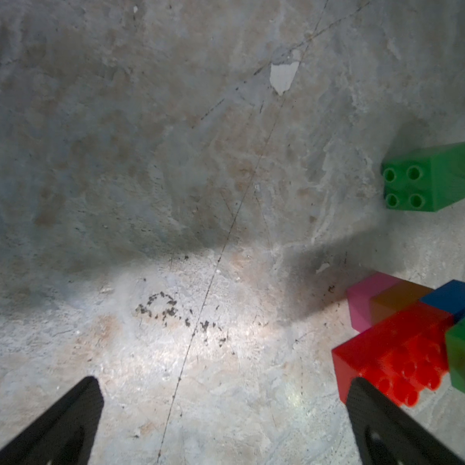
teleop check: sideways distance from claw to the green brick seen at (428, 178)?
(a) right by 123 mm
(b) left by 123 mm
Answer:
(a) right by 123 mm
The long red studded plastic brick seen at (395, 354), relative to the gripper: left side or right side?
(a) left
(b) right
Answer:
(b) right
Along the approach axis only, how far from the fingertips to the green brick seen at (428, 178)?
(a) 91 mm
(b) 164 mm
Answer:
(a) 91 mm
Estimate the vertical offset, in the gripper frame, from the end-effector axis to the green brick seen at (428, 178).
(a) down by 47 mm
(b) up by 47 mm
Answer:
(b) up by 47 mm
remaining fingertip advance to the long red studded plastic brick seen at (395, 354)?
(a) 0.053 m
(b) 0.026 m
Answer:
(b) 0.026 m
